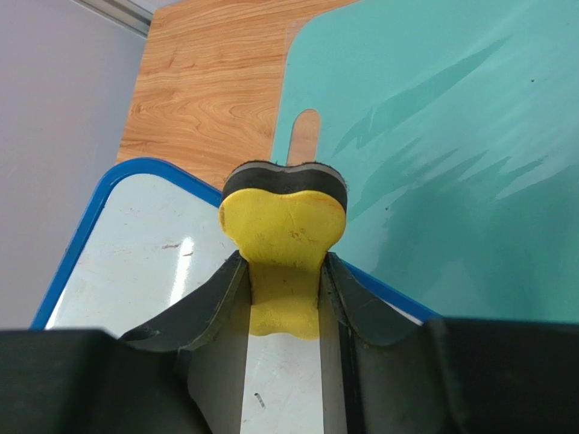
So how far away from us is the yellow eraser @ (282, 222) in this picture?
11.4 cm
Looking at this photo, what's the depth of point (298, 181)?
11.4 cm
Please report the distance between the lens and point (0, 210).
52.9 cm
What's the depth of point (465, 190) in this frame?
23.2 cm
Find the difference in distance from the camera, point (265, 62) versus point (543, 119).
16.6 cm
